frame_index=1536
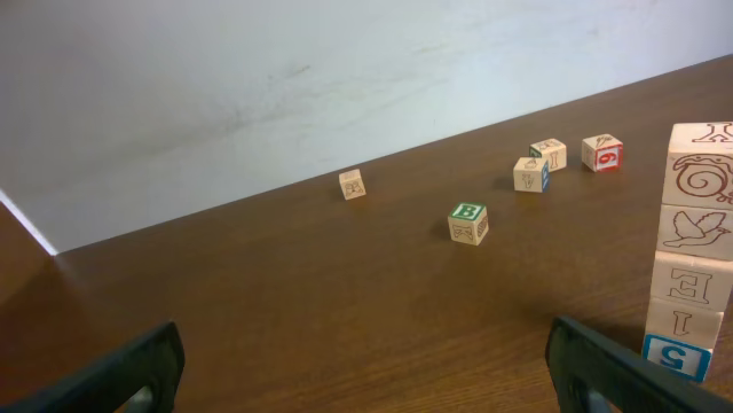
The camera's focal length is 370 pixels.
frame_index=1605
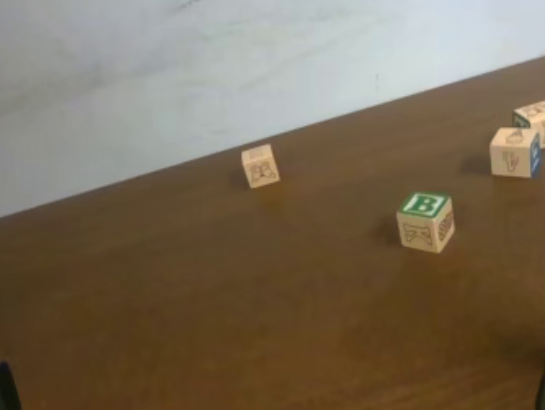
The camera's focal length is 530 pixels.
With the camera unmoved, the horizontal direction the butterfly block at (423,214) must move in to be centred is left.
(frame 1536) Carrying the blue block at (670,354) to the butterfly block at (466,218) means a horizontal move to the left in the frame.
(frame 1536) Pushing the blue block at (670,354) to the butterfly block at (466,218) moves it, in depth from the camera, farther
